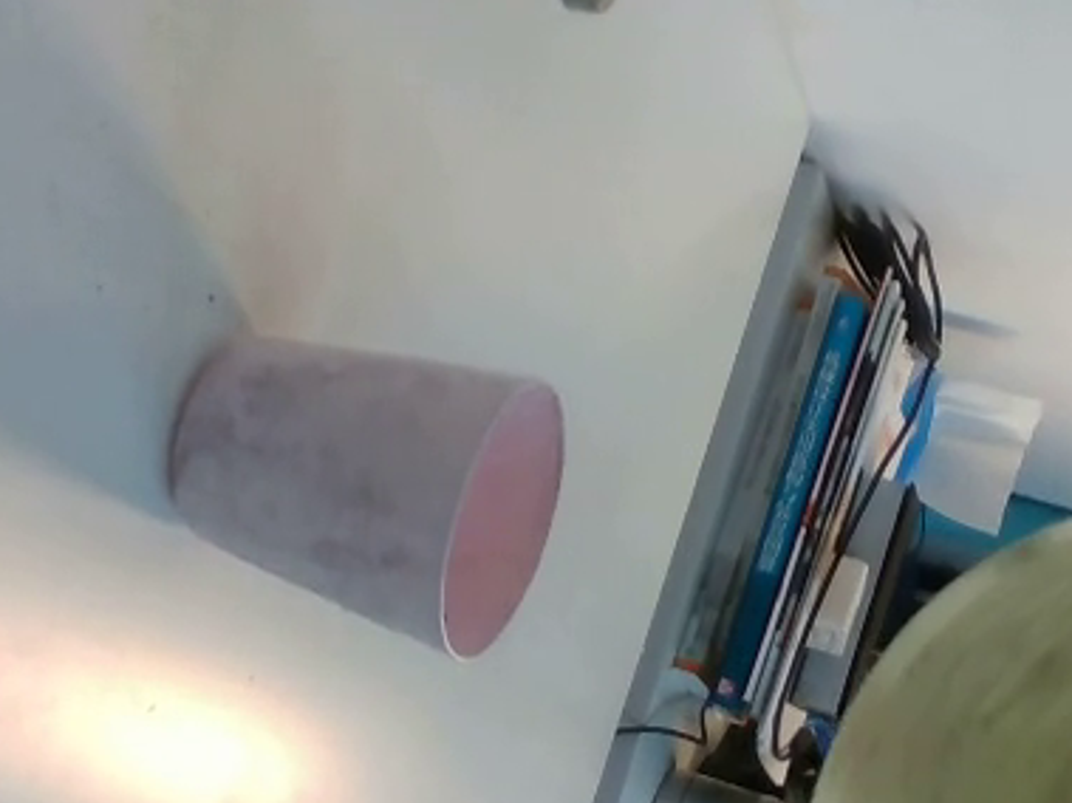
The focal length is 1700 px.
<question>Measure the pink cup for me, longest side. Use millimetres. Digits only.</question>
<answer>108</answer>
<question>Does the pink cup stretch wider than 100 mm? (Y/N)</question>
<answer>N.</answer>
